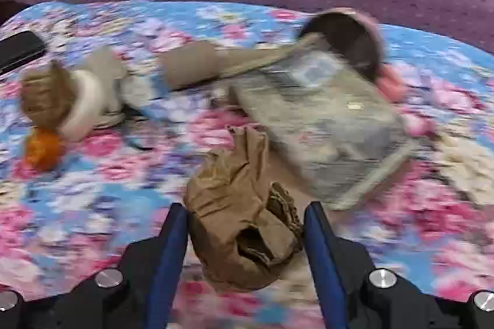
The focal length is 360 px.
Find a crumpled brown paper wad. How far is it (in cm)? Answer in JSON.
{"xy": [242, 224], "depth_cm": 10.6}
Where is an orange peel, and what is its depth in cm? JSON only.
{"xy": [43, 149], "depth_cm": 22.2}
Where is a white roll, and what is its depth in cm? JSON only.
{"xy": [73, 98], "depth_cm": 24.6}
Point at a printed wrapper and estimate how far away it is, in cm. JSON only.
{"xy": [324, 124], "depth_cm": 24.0}
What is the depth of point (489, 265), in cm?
15.6
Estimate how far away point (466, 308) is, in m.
0.062
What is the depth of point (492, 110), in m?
0.275
